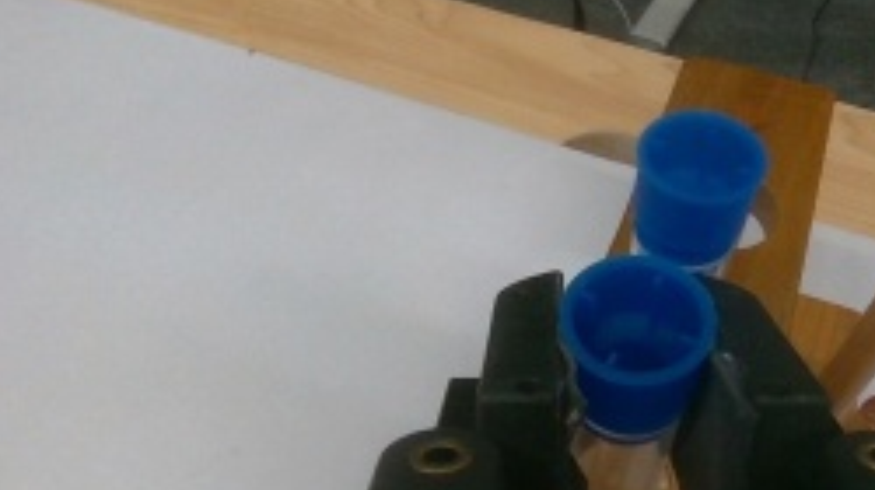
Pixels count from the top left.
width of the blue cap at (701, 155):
12 millimeters
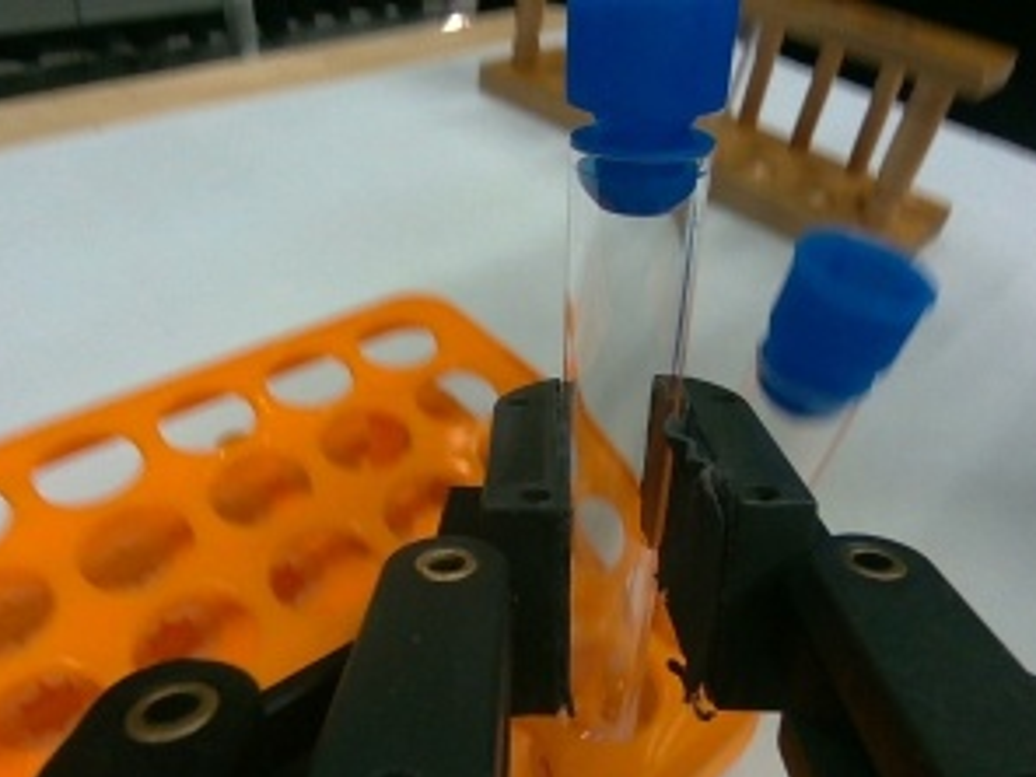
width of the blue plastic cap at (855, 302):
14 millimeters
